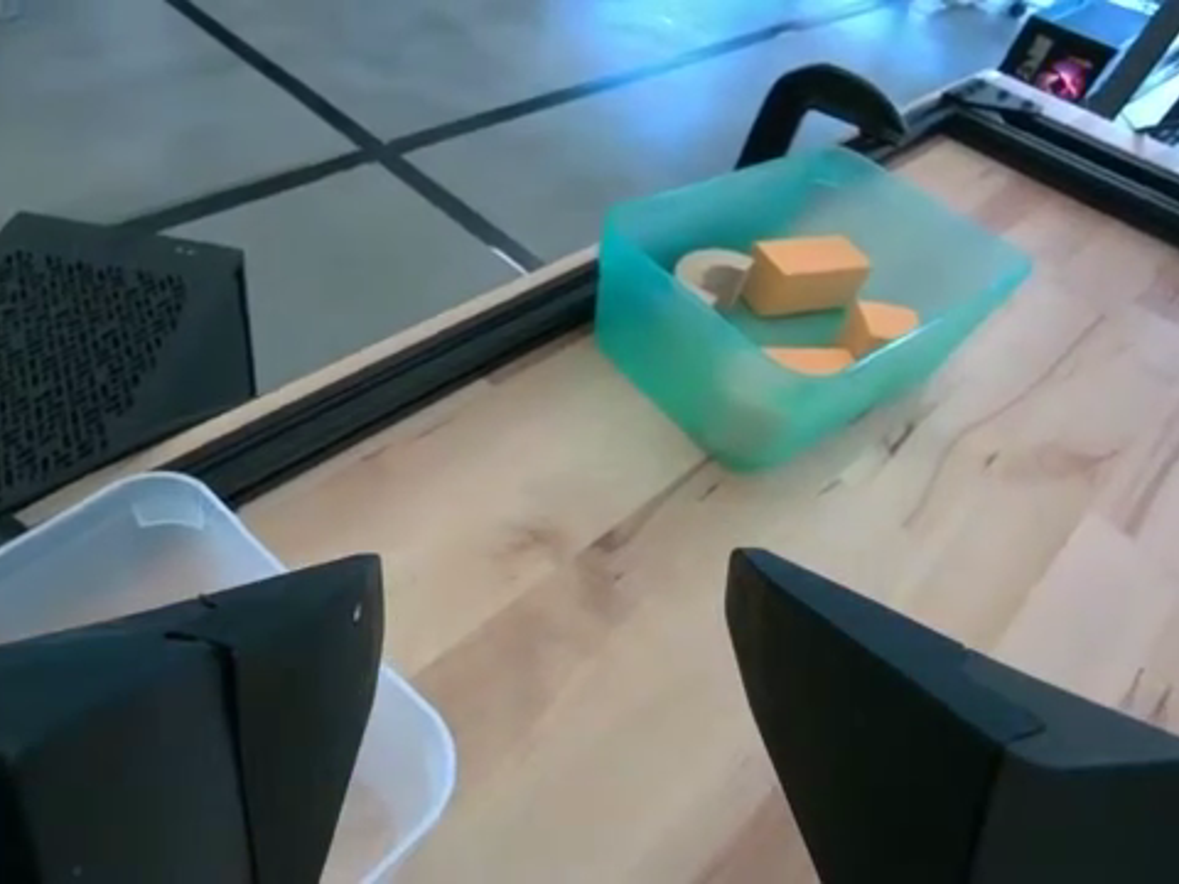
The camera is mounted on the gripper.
Vertical direction of the orange block at column 811, row 268 from the teal bin at column 752, row 408 in the frame: up
To be horizontally centred in the photo, the orange block at column 811, row 268 would need to move left.
